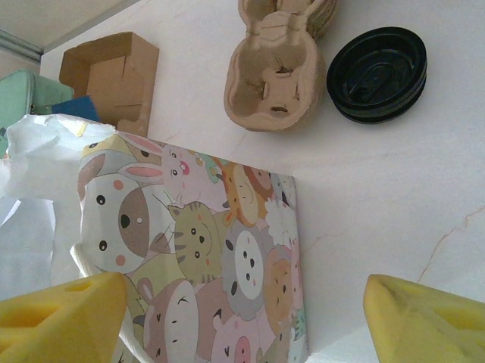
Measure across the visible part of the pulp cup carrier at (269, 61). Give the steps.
True span ≈ 10.6 cm
Edges: (231, 56), (325, 70)
Apparent span = √((325 − 231)² + (70 − 56)²) = 95 px
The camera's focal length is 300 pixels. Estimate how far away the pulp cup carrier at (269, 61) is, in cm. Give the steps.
Distance from the camera = focal length × true span / apparent span = 300 × 10.6 / 95 = 33.5 cm
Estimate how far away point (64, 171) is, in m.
0.235
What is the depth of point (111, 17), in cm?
61.8
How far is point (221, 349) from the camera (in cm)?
18.7
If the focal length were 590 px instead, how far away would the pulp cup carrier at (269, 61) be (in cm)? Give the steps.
Distance from the camera = focal length × true span / apparent span = 590 × 10.6 / 95 = 65.8 cm
